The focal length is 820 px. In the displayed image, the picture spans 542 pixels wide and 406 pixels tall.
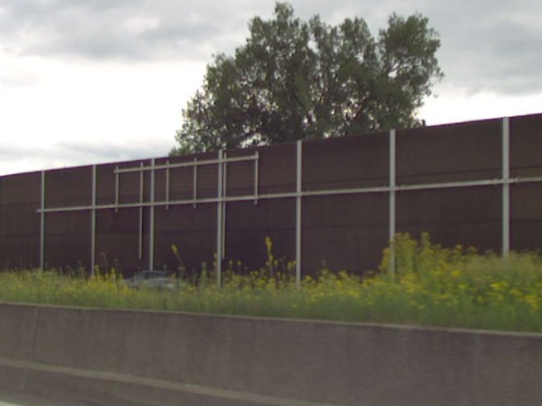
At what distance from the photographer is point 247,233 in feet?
133

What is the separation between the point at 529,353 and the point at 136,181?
41535mm

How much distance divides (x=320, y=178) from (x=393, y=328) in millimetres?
32212

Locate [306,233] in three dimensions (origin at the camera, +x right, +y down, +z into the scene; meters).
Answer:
(1.65, 1.39, 38.33)

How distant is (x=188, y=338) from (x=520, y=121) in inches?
1084

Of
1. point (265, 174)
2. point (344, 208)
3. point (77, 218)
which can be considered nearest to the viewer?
point (344, 208)

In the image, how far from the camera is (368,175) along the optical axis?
3640cm

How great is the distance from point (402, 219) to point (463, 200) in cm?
280

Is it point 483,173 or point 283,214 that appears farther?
point 283,214

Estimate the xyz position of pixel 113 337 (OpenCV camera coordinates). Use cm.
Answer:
(-151, 126, 776)

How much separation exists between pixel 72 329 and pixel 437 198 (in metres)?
27.6

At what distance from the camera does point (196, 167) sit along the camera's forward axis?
42.5 meters

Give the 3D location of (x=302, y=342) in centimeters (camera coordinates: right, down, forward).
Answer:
(24, 107, 643)

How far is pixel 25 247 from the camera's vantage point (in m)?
51.9

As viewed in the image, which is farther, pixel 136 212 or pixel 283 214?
pixel 136 212

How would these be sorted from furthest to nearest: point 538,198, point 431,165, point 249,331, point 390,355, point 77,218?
point 77,218, point 431,165, point 538,198, point 249,331, point 390,355

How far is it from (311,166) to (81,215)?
17.0 metres

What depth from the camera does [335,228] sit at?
123 ft

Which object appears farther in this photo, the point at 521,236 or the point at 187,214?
the point at 187,214

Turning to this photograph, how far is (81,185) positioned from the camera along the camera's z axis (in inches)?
1921

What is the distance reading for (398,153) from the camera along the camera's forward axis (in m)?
35.6

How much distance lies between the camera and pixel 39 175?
51437 mm

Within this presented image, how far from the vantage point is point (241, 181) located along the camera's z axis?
134 ft
